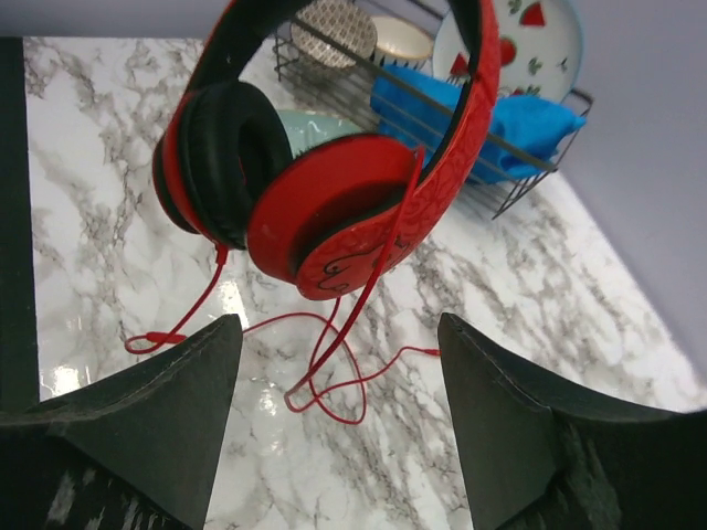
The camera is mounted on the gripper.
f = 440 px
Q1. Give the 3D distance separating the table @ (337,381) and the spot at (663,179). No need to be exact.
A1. Around 0.49 meters.

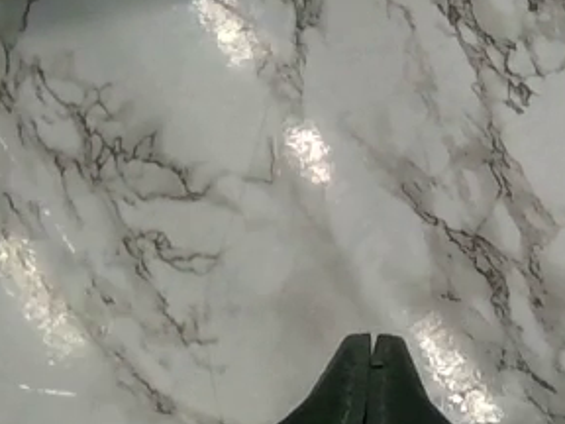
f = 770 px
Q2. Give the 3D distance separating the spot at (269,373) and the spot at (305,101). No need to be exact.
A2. Around 0.11 meters.

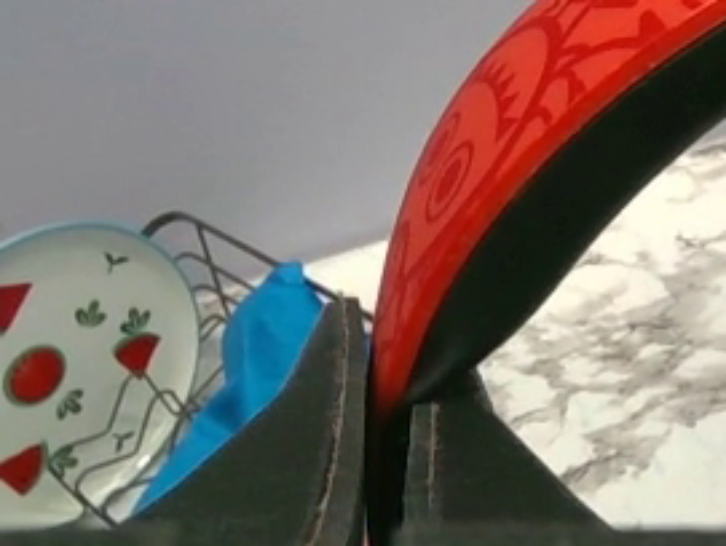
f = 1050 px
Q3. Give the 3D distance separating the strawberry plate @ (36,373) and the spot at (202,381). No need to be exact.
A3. Around 0.12 meters.

